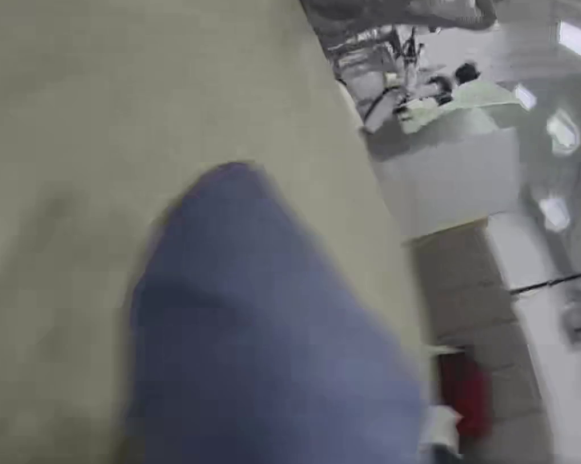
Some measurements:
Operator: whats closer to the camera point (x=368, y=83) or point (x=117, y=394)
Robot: Point (x=117, y=394)
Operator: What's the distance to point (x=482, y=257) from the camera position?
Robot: Approx. 42.6 inches
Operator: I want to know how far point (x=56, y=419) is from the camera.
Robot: Approx. 2.5 inches
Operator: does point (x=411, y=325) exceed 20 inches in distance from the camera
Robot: Yep
